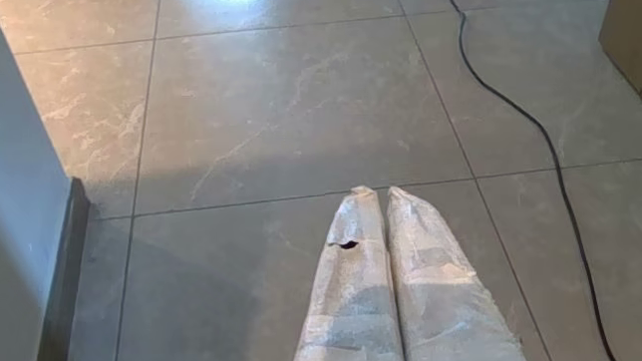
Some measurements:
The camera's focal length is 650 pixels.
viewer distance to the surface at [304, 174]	1.20 m
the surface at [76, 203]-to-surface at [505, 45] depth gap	0.42 m
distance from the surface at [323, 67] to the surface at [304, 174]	0.36 m
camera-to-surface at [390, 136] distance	1.28 m
